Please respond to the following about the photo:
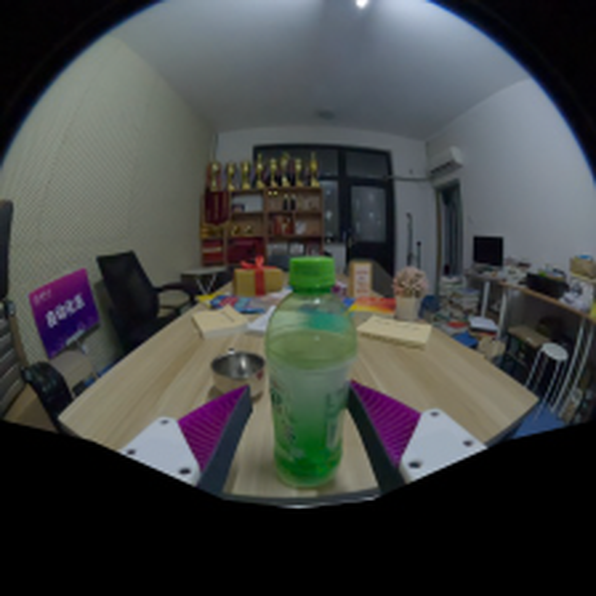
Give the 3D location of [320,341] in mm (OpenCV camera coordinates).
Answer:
(13, 27, 137)

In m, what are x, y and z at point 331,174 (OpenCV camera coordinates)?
(0.445, -1.716, 2.922)

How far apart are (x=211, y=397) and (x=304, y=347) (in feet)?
0.818

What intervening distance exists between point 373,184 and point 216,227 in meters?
2.279

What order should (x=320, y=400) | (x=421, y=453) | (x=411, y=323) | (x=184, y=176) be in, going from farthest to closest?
(x=184, y=176) → (x=411, y=323) → (x=320, y=400) → (x=421, y=453)

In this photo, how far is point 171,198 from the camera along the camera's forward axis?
1.944 m

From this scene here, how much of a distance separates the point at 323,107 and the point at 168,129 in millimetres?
1824

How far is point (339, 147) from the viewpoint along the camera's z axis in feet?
9.294

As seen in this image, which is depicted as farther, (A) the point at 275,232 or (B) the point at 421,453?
(A) the point at 275,232

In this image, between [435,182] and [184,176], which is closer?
[184,176]

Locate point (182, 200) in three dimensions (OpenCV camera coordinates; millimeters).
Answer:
(-1289, -1054, 2166)

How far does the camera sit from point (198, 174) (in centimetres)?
239.4

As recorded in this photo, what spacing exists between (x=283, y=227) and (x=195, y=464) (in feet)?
9.768

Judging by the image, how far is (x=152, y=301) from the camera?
1.395 meters

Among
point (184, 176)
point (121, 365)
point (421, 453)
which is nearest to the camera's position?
point (421, 453)

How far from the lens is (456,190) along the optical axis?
245.7cm

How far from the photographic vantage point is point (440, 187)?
9.054 feet

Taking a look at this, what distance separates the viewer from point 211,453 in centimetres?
7.3

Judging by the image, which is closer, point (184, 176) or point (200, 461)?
point (200, 461)

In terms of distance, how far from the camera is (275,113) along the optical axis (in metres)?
2.243

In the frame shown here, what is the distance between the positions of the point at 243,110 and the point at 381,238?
2.599 meters

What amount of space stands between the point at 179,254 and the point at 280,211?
136.4 cm

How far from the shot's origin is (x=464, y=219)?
2275 millimetres
